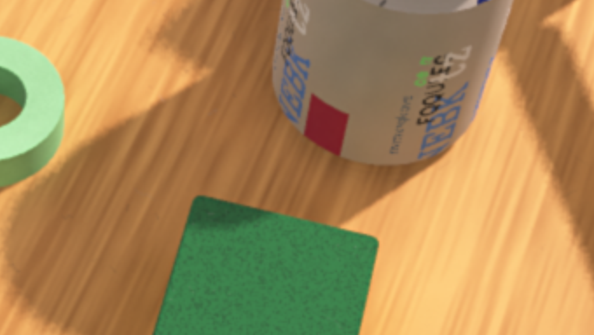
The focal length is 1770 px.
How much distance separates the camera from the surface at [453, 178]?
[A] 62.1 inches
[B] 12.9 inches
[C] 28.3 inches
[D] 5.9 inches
[C]
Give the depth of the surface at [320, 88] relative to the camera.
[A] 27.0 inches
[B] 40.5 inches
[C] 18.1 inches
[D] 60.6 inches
[A]
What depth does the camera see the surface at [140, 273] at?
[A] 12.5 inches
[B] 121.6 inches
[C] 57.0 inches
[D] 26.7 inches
[D]
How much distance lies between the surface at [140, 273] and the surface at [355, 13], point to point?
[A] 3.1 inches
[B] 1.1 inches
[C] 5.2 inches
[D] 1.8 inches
[C]
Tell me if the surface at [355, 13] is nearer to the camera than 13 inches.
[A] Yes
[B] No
[B]
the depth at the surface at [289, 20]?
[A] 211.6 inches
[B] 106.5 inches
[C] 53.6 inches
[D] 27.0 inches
[D]
